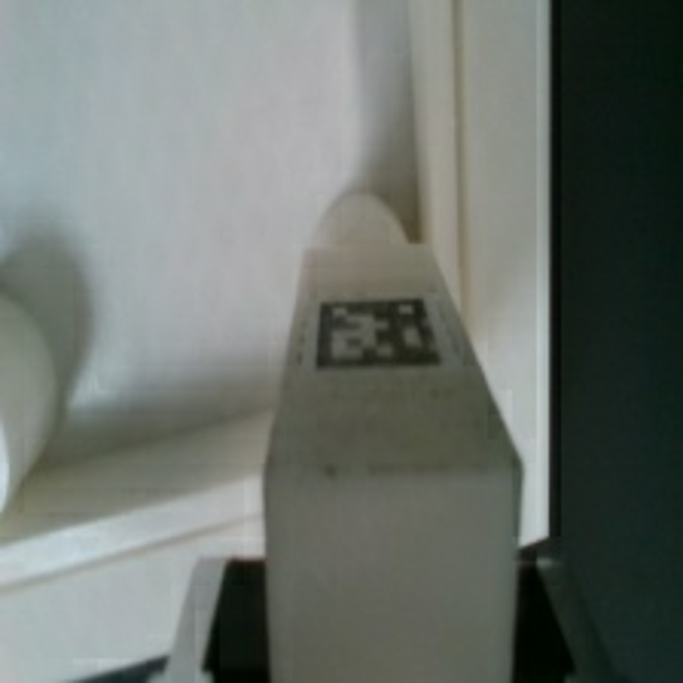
The spot at 529,321 lies at roughly 4.9 inches from the camera.
The spot at 126,239 appears at a camera distance of 5.6 inches.
Measured from the camera, the spot at 129,461 is 5.9 inches away.
From the look of it, the spot at 364,77 is 5.3 inches from the camera.
